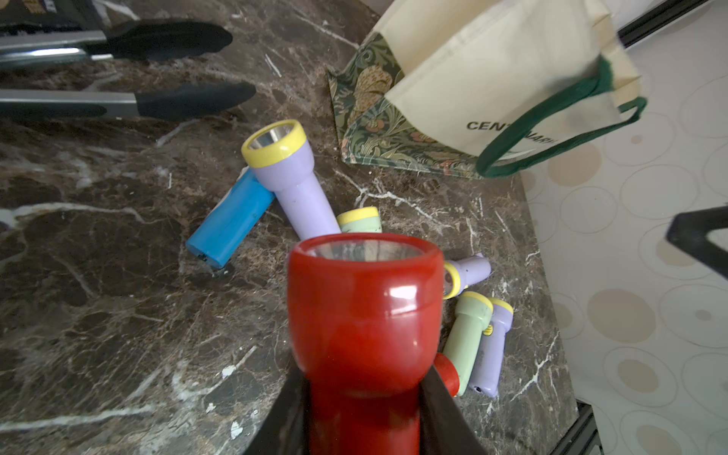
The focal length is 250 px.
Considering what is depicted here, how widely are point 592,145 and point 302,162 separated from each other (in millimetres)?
736

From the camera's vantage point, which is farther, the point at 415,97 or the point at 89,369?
the point at 415,97

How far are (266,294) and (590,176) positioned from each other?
748 millimetres

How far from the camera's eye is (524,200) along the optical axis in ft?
2.048

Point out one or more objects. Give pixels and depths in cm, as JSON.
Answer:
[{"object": "red flashlight", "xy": [364, 315], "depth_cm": 5.8}]

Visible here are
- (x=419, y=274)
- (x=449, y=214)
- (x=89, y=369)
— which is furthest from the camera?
(x=449, y=214)

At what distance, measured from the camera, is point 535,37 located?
0.177 metres

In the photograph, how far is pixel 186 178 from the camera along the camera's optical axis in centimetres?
20.8

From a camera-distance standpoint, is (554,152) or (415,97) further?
(554,152)

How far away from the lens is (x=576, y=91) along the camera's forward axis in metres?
0.183

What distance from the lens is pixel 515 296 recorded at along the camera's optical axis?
0.487 m

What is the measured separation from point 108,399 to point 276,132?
0.624 feet

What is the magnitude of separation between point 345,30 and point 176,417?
17.71 inches

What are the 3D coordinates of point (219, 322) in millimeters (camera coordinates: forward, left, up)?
(198, 110, -69)

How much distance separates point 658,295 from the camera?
506 millimetres

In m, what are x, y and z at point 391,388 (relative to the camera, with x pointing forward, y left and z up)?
(0.062, -0.008, -0.037)

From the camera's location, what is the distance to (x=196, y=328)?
0.189 metres

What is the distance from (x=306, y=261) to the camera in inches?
2.43
